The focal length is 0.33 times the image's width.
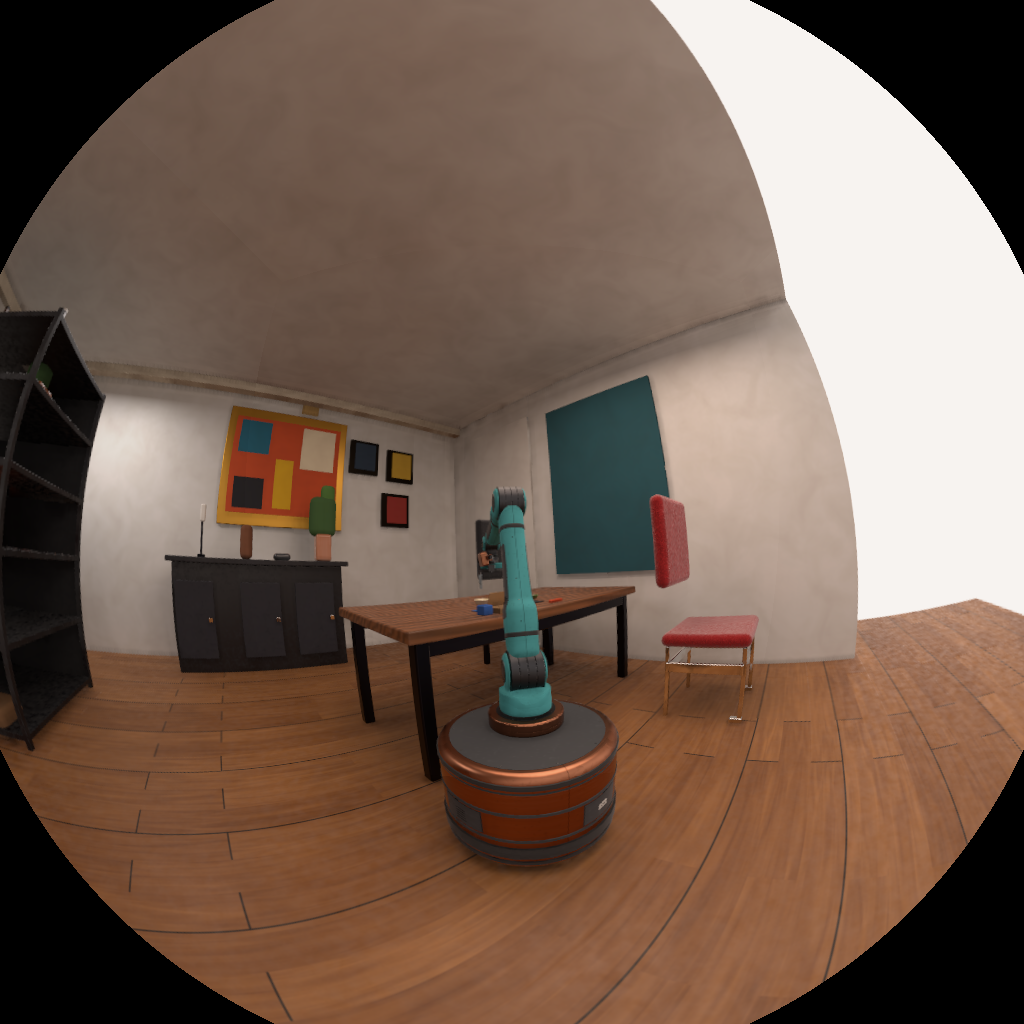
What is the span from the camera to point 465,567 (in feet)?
15.55

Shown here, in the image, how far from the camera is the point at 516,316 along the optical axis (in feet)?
8.54

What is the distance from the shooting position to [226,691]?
168.6cm

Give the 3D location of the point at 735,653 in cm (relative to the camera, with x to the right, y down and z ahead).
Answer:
(183.5, 116.2, 220.6)

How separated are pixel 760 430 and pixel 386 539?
4.26m

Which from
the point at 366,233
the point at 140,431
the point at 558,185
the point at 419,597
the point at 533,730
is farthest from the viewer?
the point at 419,597

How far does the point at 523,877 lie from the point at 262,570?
3058mm

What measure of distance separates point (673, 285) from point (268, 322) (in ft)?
11.25

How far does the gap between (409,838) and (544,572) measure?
3092 millimetres

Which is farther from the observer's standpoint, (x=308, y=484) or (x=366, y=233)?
(x=308, y=484)

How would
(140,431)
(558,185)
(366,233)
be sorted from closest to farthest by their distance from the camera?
1. (558,185)
2. (366,233)
3. (140,431)

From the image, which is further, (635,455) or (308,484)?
(308,484)

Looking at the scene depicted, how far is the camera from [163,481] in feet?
7.26

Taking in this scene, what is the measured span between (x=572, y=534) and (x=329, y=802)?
3.07 meters

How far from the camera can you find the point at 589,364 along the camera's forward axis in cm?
340.1

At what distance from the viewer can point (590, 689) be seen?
225.5 cm

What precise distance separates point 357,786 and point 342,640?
217.4cm

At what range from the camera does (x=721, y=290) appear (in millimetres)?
2038

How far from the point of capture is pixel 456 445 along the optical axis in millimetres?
5118

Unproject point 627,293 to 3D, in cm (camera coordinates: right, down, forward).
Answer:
(94.1, -177.9, 226.4)

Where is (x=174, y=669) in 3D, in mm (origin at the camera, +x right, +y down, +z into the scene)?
(-3043, 1420, 1730)

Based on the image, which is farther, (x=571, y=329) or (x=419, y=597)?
(x=419, y=597)

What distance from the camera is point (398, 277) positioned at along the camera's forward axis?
6.567 ft
